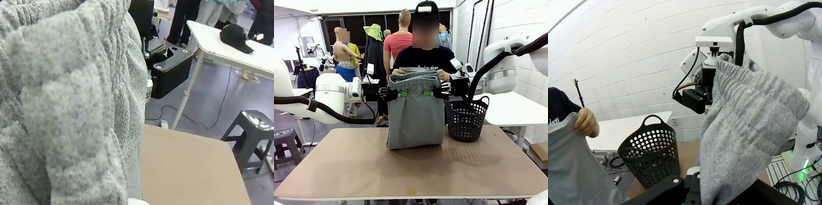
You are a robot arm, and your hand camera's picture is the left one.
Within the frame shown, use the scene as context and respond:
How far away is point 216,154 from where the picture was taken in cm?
88.3

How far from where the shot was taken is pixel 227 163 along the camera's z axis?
0.86 metres

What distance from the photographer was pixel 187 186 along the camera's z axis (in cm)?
73.8

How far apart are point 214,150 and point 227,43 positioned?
1.24 metres

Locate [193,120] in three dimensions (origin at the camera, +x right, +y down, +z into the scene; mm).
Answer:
(507, 160, 2855)

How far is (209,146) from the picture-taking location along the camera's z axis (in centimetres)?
90.4

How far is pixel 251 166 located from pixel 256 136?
0.29m

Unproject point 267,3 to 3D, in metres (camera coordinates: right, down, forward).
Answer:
(1.577, -1.150, 3.511)

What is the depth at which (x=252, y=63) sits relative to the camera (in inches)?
70.87

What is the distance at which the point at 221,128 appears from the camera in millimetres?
2890

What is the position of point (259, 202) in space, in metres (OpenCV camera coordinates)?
(0.886, 0.708, 2.125)

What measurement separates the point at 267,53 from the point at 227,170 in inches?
60.11

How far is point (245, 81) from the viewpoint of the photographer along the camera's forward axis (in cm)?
414.0

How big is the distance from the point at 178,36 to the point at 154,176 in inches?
158.96

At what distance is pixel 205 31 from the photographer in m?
2.10

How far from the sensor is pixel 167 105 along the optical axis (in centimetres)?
288.2
